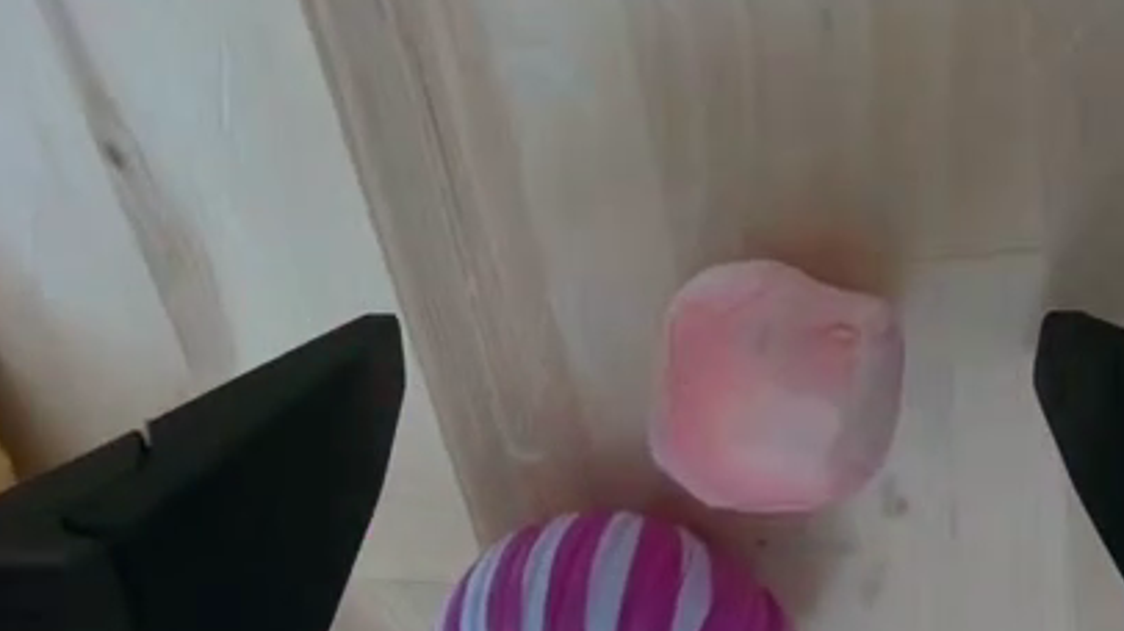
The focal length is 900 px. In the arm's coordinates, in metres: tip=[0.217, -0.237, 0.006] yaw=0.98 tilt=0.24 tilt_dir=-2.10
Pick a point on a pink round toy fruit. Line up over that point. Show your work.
Pink round toy fruit: pixel (784, 347)
Spot straight below the gripper: (729, 361)
Error right in the image ≈ 0.007 m
Error up in the image ≈ 0.006 m
Image right, in the arm's axes = (cos(yaw), sin(yaw)) = (cos(0.98), sin(0.98)) = (0.557, 0.830)
Image up, in the arm's axes = (-sin(yaw), cos(yaw)) = (-0.830, 0.557)
Move = error right * image right + error up * image up = 0.007 * (0.557, 0.830) + 0.006 * (-0.830, 0.557) = (-0.001, 0.009) m
New position = tip + move = (0.217, -0.237) + (-0.001, 0.009) = (0.216, -0.228) m
Length of the move = sqrt((-0.001)^2 + 0.009^2) = 0.009 m
Lined up before the move (within 0.02 m)? 0.009 < 0.02, so yes
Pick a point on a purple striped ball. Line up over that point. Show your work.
Purple striped ball: pixel (599, 607)
Spot straight below the gripper: (729, 361)
Error right in the image ≈ -0.014 m
Error up in the image ≈ -0.030 m
Image right, in the arm's axes = (cos(yaw), sin(yaw)) = (cos(0.98), sin(0.98)) = (0.557, 0.830)
Image up, in the arm's axes = (-sin(yaw), cos(yaw)) = (-0.830, 0.557)
Move = error right * image right + error up * image up = -0.014 * (0.557, 0.830) + (-0.030) * (-0.830, 0.557) = (0.017, -0.028) m
New position = tip + move = (0.217, -0.237) + (0.017, -0.028) = (0.234, -0.265) m
Length of the move = sqrt(0.017^2 + (-0.028)^2) = 0.033 m
Lined up before the move (within 0.02 m)? 0.033 >= 0.02, so no
